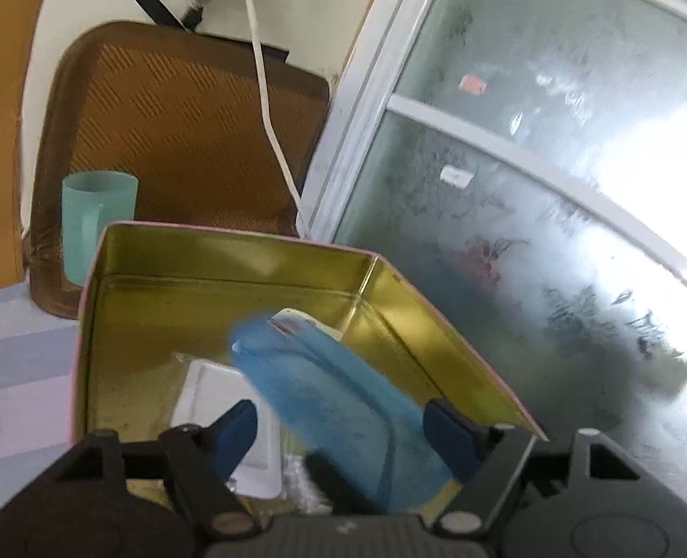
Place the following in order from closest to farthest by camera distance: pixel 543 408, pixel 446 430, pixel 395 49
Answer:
pixel 446 430
pixel 543 408
pixel 395 49

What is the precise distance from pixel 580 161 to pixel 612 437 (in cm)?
29.5

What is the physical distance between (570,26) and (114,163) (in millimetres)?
503

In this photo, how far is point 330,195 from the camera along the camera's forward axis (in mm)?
542

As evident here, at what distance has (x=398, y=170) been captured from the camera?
480 mm

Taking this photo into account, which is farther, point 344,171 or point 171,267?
point 344,171

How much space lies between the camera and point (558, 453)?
0.261 ft

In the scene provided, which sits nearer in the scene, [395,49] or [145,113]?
[145,113]

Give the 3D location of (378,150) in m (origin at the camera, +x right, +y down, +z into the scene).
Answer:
(0.046, -0.173, 0.498)

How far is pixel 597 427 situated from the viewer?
332mm

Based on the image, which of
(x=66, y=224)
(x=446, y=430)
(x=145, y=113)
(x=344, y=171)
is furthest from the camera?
(x=344, y=171)

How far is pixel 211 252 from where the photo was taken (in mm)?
357

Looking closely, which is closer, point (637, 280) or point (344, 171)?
point (637, 280)

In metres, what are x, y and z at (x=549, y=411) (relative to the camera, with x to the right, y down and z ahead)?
(0.232, 0.144, 0.372)

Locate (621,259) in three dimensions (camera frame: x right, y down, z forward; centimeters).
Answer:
(27.5, -2.6, 31.2)

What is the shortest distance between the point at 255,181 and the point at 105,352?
29.4 cm

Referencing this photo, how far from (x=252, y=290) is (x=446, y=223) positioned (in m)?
0.234

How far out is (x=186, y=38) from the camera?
12.25 inches

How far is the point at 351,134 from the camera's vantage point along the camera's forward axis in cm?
50.6

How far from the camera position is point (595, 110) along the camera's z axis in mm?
308

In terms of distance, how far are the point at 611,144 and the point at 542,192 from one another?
96 mm

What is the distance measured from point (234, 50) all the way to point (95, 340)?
321 mm

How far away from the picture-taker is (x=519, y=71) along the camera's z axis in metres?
0.356
